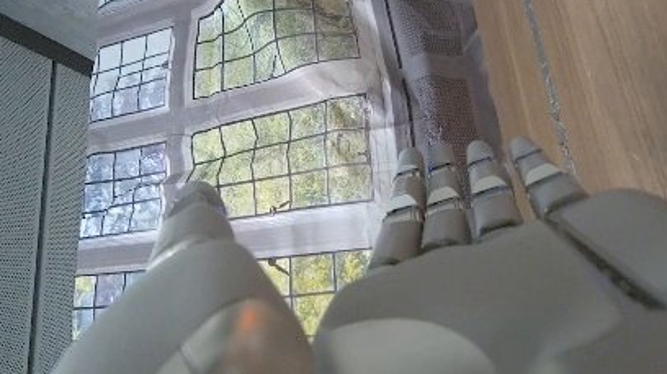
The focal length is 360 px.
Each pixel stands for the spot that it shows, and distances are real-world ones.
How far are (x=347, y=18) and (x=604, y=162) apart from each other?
0.515 m

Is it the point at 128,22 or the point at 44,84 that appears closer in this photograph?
the point at 128,22

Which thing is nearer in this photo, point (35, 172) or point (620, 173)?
point (620, 173)

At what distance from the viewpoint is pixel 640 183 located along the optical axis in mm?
193

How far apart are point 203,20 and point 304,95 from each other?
0.994ft

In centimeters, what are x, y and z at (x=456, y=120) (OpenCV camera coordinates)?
(20.1, -10.0, 55.9)

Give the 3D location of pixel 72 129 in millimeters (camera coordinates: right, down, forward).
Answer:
(-1039, -221, 1619)

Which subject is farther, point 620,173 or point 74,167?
point 74,167

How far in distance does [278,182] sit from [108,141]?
0.415m

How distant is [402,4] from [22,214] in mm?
1485

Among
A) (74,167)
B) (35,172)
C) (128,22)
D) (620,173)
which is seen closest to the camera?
(620,173)

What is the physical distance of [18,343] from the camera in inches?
54.06

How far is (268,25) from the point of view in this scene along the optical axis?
634mm

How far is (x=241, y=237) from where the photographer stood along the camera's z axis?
2.083ft

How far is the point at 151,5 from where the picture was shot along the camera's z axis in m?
0.826

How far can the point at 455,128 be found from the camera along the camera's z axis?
0.553 m

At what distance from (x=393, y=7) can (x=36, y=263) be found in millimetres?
1501

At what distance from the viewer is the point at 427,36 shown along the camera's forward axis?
1.949 ft

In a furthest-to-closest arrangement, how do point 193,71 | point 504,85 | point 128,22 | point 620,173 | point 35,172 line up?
point 35,172 > point 128,22 > point 193,71 > point 504,85 > point 620,173

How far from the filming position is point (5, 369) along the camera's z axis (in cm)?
133.0

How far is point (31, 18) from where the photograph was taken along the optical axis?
4.734 ft

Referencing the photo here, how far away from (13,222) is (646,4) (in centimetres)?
174.8

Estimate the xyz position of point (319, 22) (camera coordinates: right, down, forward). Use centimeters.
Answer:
(-2.0, -26.5, 62.6)
